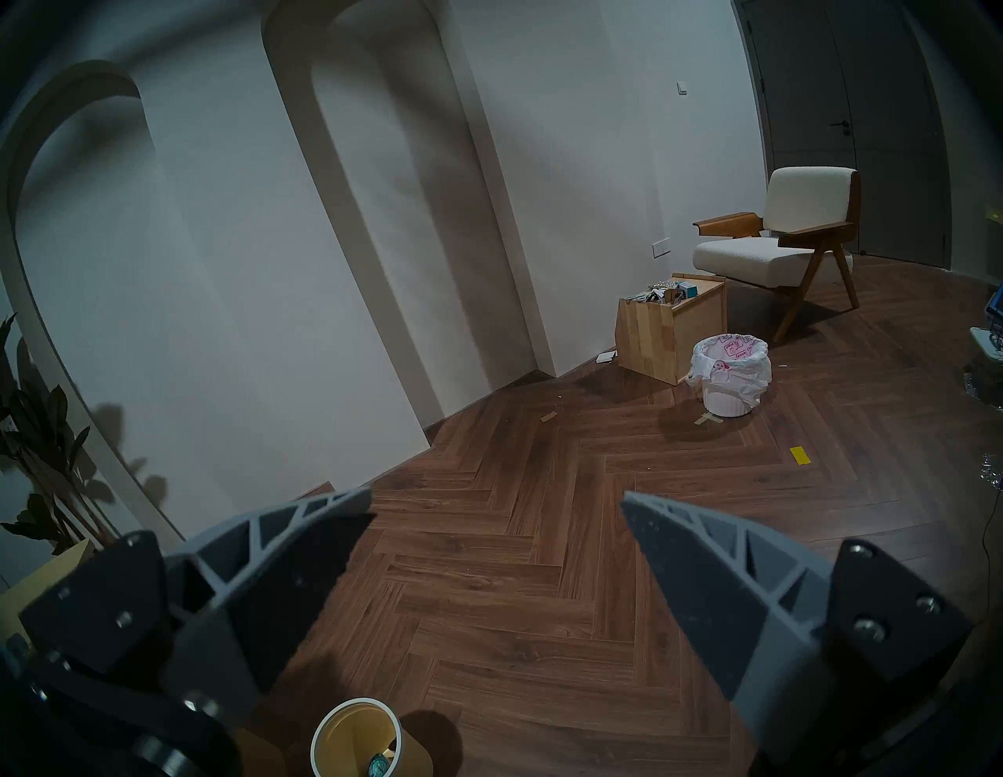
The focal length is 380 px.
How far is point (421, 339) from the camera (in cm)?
191.1
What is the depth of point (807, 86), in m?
2.147
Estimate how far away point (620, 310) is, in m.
1.785
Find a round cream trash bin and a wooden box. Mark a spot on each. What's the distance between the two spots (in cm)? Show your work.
Round cream trash bin: at (360, 729), depth ≈ 72.1 cm
Wooden box: at (656, 335), depth ≈ 167.7 cm
Offset in the image plane ≈ 142.5 cm
Depth offset = 167.7 - 72.1 = 95.6 cm
Straight-line distance = √(offset in the image plane² + depth offset²) = √(142.5² + 95.6²) = 171.6 cm
